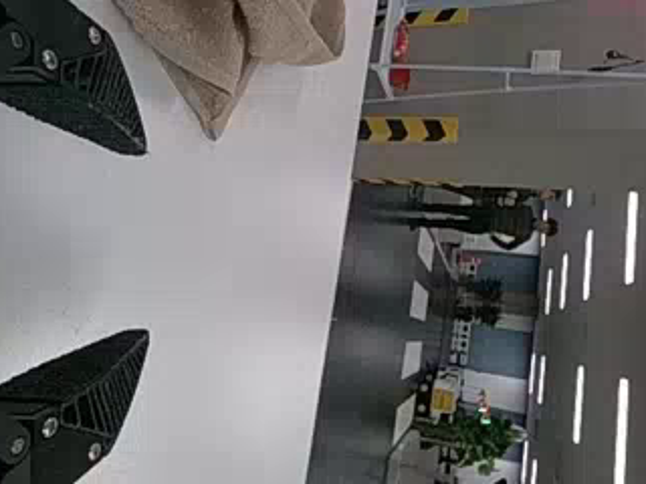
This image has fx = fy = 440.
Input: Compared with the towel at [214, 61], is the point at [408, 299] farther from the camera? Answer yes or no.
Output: Yes.
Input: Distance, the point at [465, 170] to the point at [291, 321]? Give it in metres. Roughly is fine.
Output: 2.33
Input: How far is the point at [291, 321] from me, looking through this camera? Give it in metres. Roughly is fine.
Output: 0.49
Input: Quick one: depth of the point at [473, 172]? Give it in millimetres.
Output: 2597
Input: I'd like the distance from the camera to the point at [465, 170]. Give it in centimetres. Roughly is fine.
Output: 259
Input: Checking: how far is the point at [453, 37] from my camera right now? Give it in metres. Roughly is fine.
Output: 2.25
